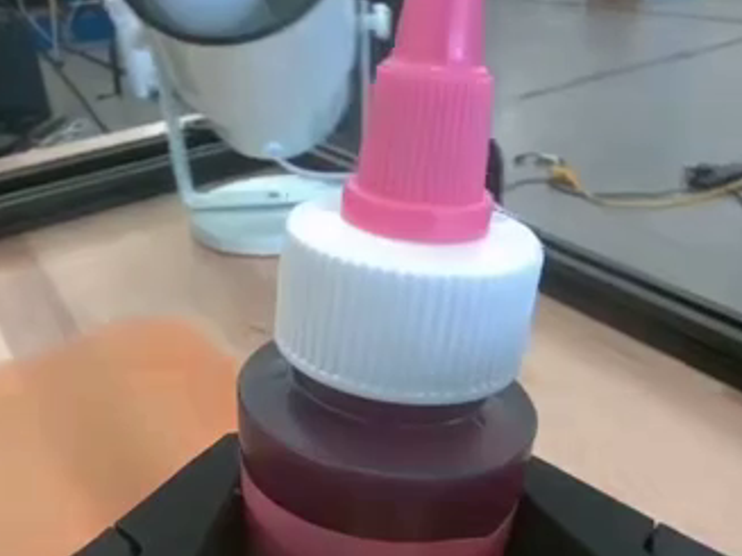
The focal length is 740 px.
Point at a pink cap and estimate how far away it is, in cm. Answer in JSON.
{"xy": [414, 200], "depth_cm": 7.0}
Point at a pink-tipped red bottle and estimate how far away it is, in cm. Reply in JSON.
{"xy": [389, 423], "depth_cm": 7.5}
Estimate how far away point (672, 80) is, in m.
3.370
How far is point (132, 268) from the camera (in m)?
0.409
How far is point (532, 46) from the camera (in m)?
3.883
